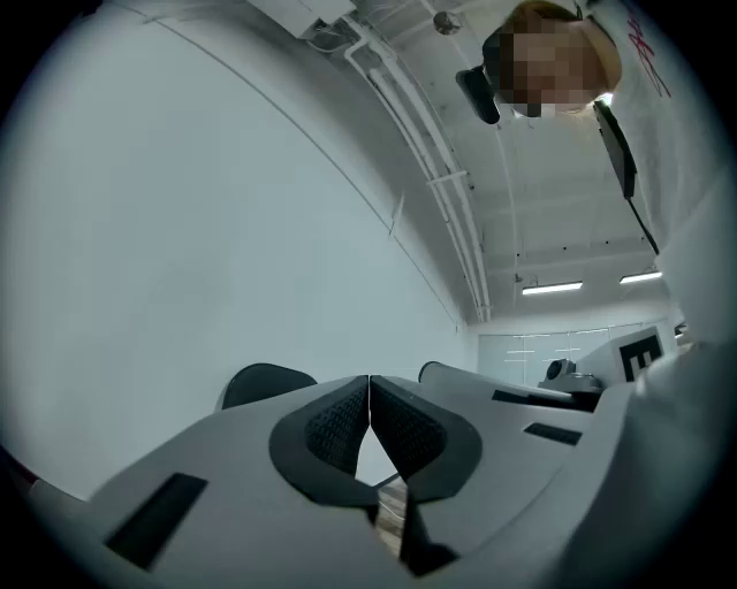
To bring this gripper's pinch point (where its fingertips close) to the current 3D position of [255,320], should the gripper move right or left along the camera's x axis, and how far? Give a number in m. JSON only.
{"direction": "left", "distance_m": 0.424}

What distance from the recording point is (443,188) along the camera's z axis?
138.8cm

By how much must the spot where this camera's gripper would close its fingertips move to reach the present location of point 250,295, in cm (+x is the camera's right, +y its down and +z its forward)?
(-43.8, -4.7, 45.4)

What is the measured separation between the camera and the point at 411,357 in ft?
4.833

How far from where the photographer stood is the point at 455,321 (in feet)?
9.077

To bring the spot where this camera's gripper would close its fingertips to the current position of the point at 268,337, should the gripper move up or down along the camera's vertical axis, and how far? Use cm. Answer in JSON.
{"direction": "down", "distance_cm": 11.8}

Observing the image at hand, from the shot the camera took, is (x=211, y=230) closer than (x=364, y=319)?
Yes

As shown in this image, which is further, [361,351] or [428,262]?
[428,262]

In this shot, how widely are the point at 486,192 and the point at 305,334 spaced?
3.000 meters

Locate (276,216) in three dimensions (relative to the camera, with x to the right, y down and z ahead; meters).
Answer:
(-0.384, -0.323, 0.649)

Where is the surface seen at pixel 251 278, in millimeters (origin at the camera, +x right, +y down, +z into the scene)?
(-428, -53, 569)

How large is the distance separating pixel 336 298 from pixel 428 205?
6.831ft

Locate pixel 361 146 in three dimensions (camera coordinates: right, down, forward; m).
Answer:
(-0.056, -1.161, 1.130)

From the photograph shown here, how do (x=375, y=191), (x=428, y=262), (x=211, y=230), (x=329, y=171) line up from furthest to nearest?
(x=428, y=262)
(x=375, y=191)
(x=329, y=171)
(x=211, y=230)

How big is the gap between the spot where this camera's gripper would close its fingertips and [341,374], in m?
0.856

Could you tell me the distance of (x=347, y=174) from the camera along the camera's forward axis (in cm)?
99.4

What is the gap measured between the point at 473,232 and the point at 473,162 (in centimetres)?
113.1

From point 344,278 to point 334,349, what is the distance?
377 mm

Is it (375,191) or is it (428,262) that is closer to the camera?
(375,191)

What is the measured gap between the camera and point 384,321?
119.4cm

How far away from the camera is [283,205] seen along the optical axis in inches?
26.47

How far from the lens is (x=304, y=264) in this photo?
2.464 feet

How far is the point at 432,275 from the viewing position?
79.56 inches

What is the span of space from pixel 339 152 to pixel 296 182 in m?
0.473

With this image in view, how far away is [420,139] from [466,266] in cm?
174.4

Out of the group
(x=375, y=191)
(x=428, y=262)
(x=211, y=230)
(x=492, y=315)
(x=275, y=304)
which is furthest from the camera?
(x=492, y=315)

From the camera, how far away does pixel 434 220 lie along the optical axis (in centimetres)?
231.1
